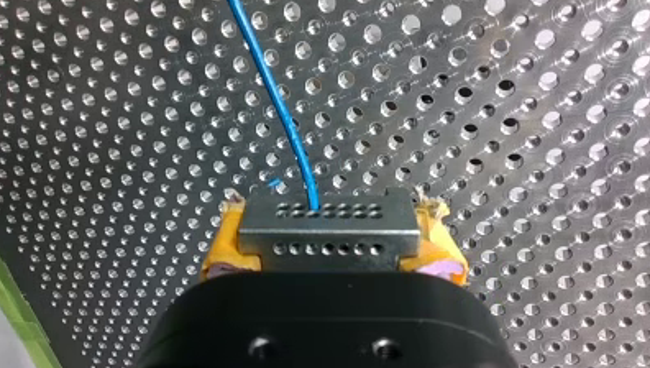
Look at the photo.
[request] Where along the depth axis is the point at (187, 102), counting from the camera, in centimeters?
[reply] About 31 cm.
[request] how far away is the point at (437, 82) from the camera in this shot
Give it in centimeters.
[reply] Maybe 26 cm.
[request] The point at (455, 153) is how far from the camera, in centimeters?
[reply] It's 27 cm away.
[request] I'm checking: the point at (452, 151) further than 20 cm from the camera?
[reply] Yes.
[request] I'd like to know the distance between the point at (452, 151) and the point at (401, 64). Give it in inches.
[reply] 2 in
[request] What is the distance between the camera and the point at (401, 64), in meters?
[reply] It's about 0.26 m away.
